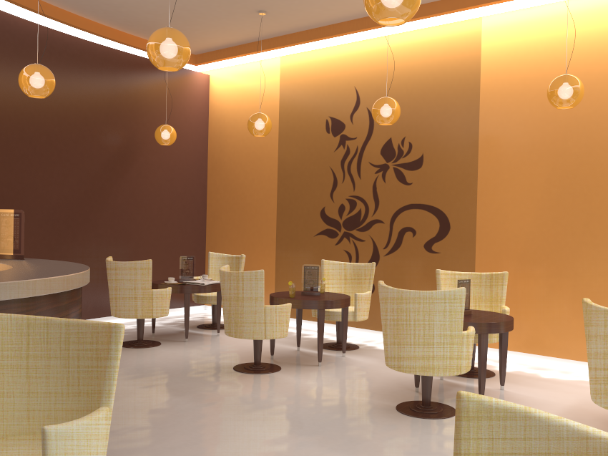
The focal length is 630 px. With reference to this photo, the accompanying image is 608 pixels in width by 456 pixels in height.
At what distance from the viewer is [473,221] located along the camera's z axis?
732 centimetres

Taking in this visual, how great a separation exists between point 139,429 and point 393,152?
16.0 feet

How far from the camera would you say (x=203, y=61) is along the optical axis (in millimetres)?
9652

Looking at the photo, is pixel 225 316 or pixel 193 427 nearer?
pixel 193 427

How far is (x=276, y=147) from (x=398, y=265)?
2.64 metres

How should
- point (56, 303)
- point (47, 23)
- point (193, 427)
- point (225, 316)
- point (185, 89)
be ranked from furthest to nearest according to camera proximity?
1. point (185, 89)
2. point (47, 23)
3. point (225, 316)
4. point (193, 427)
5. point (56, 303)

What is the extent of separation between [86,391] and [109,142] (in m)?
6.39

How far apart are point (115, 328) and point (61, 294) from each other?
1527 millimetres

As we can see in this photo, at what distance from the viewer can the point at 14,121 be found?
7.48 m

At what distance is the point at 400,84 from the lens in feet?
26.1

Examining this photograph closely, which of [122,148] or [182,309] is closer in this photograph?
[122,148]

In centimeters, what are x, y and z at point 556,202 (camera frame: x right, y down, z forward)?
(269, -27, 672)

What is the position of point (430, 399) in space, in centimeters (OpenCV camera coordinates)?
(107, 145, 533)

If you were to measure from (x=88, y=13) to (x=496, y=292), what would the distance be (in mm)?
5899

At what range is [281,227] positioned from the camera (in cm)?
920

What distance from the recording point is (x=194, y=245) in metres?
10.0

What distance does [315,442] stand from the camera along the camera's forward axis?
422cm

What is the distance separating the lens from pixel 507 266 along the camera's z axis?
7049mm

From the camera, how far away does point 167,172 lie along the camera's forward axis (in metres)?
9.59

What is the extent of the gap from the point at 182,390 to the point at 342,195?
3895 mm

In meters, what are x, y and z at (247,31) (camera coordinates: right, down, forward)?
(-0.75, -2.62, 8.48)

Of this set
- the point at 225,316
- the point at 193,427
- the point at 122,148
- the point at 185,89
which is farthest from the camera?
the point at 185,89

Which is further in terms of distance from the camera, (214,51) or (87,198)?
(214,51)
